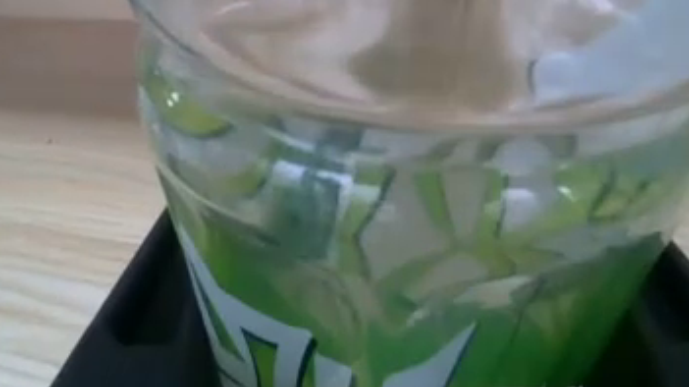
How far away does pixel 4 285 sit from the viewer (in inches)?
11.02

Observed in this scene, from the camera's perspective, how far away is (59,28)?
0.502 meters

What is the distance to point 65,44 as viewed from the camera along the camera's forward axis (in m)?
0.479

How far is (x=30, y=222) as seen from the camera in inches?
12.32

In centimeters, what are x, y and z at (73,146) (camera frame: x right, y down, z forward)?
(-15.3, -2.7, 36.5)

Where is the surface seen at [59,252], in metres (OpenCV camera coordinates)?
(-0.129, 0.027, 0.293)

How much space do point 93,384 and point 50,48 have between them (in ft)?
1.517

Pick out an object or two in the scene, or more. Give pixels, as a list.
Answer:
- green label (440,217)

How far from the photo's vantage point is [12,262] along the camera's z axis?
0.292 metres

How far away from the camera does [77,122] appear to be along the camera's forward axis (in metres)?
0.385

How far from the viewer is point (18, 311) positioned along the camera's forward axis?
26.7cm

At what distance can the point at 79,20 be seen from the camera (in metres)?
0.510
